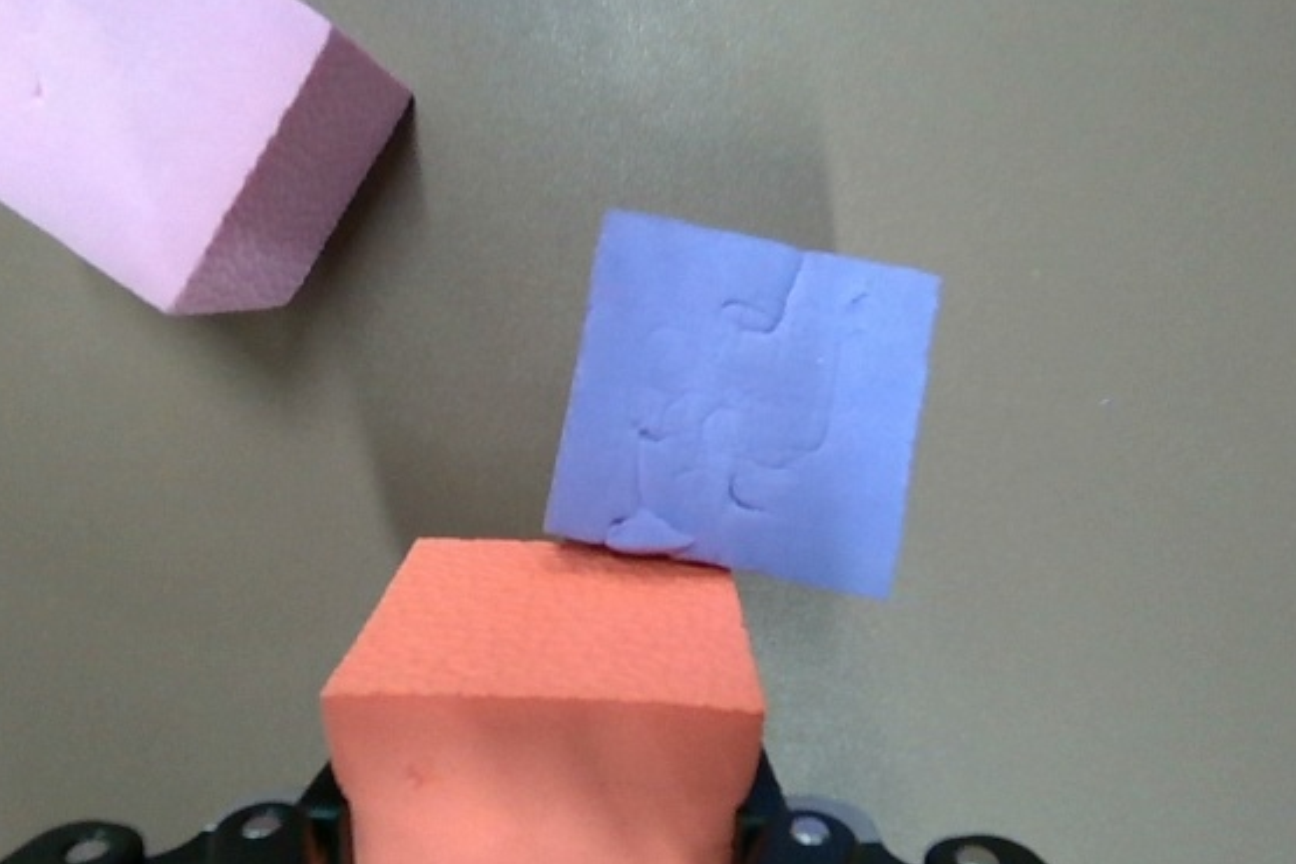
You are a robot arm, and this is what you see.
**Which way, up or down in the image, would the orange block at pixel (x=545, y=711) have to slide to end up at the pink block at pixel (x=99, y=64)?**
up

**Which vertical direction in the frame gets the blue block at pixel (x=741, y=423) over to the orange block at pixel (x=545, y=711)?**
down

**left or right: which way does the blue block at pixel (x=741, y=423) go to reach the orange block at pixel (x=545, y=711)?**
left

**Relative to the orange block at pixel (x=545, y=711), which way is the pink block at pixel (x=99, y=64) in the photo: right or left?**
left

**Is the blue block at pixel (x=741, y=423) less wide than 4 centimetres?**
nope

